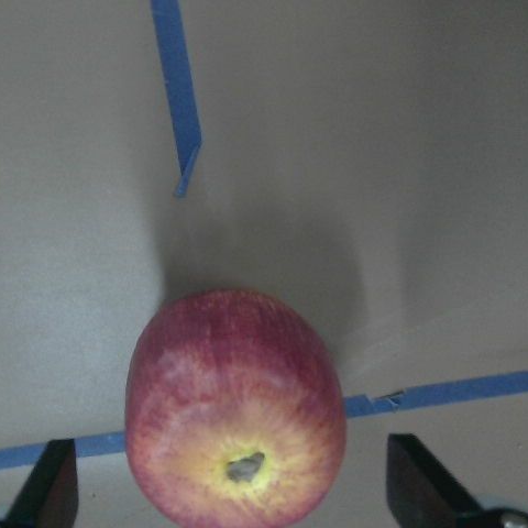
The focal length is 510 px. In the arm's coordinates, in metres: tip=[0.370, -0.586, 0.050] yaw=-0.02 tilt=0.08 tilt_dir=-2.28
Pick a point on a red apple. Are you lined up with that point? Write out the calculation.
Red apple: at (235, 409)
Where the gripper would land: (227, 448)
Offset right in the picture ≈ 0.003 m
Offset up in the picture ≈ 0.018 m
Picture right, in the arm's axes = (cos(yaw), sin(yaw)) = (cos(-0.02), sin(-0.02)) = (1.000, -0.020)
Picture up, in the arm's axes = (-sin(yaw), cos(yaw)) = (0.020, 1.000)
Move = offset right * picture right + offset up * picture up = 0.003 * (1.000, -0.020) + 0.018 * (0.020, 1.000) = (0.003, 0.018) m
New position = tip + move = (0.370, -0.586) + (0.003, 0.018) = (0.373, -0.568) m
Distance to move = sqrt(0.003^2 + 0.018^2) = 0.018 m
Lined up (within 0.02 m)? 0.018 < 0.02, so yes
